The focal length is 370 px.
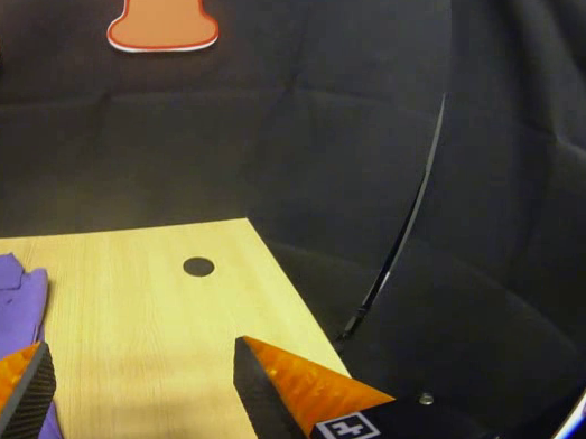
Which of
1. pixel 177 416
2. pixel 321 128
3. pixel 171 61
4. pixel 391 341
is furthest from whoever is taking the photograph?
pixel 391 341

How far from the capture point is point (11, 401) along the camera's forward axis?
0.07 meters

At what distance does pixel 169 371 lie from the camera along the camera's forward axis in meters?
0.40

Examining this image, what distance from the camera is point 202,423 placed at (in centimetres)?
34.3

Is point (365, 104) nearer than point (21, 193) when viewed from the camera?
No

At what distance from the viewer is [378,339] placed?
1.05 meters

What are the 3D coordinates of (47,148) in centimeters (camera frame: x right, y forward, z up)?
(-37.3, 45.7, 12.8)

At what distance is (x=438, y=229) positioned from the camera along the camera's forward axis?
790 mm

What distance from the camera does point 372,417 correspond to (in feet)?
0.29

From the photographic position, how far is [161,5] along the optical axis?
39.0 cm

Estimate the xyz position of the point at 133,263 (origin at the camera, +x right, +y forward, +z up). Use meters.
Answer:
(-0.273, 0.586, -0.092)

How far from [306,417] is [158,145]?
54.8 cm

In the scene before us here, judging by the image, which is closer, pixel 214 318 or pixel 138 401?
pixel 138 401

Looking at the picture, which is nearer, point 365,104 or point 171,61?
point 171,61

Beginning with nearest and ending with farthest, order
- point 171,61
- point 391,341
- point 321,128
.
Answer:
point 171,61 → point 321,128 → point 391,341

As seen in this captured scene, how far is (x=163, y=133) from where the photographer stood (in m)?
0.54

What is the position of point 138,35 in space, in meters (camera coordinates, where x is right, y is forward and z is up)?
(-0.187, 0.405, 0.289)

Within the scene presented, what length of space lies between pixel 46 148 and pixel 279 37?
1.398 ft

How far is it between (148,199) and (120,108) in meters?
0.22

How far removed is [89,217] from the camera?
1.950 ft

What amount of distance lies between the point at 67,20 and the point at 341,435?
1.742 ft

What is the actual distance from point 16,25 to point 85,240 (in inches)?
18.53

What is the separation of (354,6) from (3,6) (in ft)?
1.76
